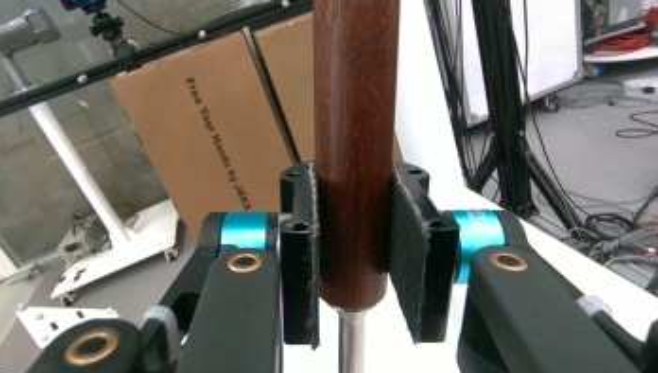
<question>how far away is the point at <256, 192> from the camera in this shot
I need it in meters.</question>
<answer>It's 2.167 m away.</answer>
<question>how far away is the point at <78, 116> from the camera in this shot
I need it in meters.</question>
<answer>It's 2.287 m away.</answer>
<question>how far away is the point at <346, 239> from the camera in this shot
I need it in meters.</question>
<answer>It's 0.100 m away.</answer>
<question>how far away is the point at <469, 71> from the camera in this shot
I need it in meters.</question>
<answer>It's 2.175 m away.</answer>
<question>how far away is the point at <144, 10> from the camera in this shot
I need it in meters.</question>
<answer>It's 2.233 m away.</answer>
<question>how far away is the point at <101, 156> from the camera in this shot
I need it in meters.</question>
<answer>It's 2.411 m away.</answer>
